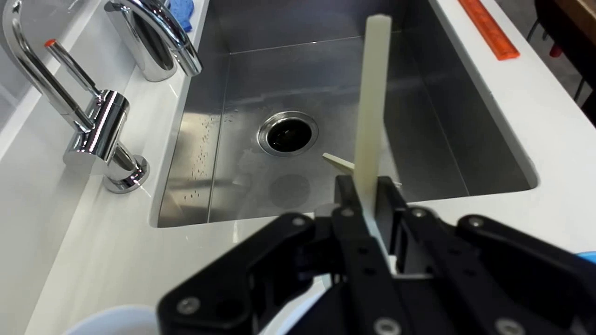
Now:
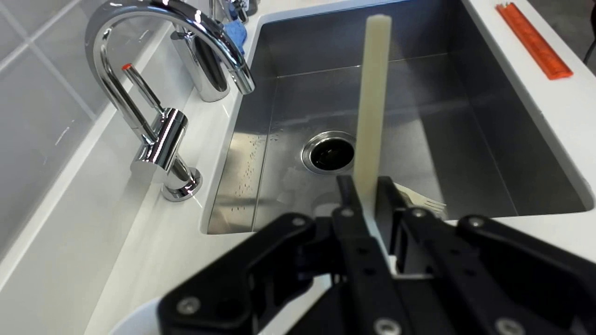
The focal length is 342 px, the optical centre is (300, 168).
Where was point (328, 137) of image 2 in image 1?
[284, 117]
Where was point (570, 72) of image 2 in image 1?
[517, 53]
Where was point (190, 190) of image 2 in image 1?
[136, 180]
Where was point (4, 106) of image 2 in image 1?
out of view
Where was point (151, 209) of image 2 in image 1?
[92, 202]
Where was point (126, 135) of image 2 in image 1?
[56, 122]
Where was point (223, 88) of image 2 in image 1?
[169, 66]
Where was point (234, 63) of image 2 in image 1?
[177, 41]
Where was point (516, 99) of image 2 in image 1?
[467, 79]
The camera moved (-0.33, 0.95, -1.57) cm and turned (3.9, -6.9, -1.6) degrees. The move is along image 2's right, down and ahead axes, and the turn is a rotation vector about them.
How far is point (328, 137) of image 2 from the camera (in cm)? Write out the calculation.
In image 1: (284, 117)
Lens distortion: small
Without the rotation = (284, 117) rotated by (-3.9, 6.9, 1.6) degrees = (326, 141)
Shift in y = 141 − 137 = 4 px, too small to triangulate
Depth ≈ 71.4 cm
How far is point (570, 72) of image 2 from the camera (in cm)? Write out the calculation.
In image 1: (517, 53)
Lens distortion: small
Without the rotation = (517, 53) rotated by (-3.9, 6.9, 1.6) degrees = (578, 76)
Shift in x = 578 − 570 = 8 px, too small to triangulate
Depth ≈ 44.5 cm
